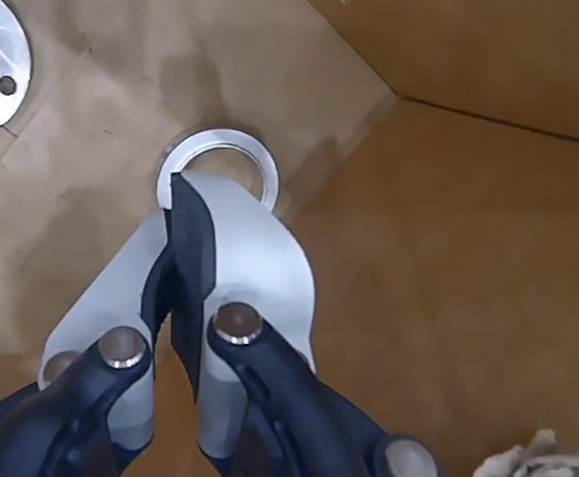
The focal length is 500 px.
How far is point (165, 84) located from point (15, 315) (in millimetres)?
122

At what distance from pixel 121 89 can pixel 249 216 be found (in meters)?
0.112

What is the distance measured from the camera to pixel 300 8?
0.641 feet

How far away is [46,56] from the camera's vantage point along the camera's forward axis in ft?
0.555

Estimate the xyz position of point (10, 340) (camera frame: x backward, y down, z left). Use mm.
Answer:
(-214, 49, 126)

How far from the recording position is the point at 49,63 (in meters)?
0.170

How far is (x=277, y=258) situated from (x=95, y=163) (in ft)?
0.412

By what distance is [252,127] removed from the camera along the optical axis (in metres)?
0.210

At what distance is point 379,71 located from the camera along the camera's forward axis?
0.215 meters

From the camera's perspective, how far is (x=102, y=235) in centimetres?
20.8

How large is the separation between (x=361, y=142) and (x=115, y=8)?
12.0cm

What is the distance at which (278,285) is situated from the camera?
9.7 centimetres

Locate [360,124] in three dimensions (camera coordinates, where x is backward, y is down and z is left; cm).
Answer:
(-22.5, -4.8, -3.0)

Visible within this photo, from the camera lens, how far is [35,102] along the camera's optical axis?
0.574 feet

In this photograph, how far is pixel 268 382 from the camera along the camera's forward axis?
0.274ft

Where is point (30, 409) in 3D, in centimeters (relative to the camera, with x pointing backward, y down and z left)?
(-7.2, 2.6, 3.9)
